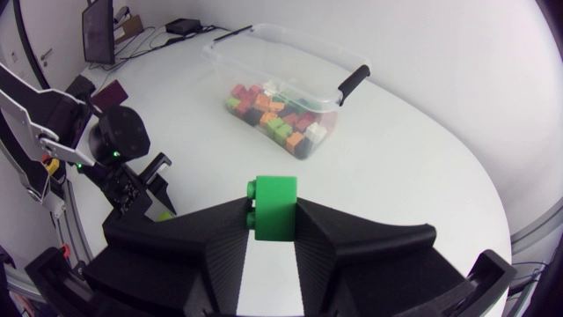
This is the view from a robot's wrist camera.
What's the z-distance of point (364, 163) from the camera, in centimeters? 39.0 cm
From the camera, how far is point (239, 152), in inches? 16.0 in
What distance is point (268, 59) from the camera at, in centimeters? 46.7 cm
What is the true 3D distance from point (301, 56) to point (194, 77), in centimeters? 36.8 cm
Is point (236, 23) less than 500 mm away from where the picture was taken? no
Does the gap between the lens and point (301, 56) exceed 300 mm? yes
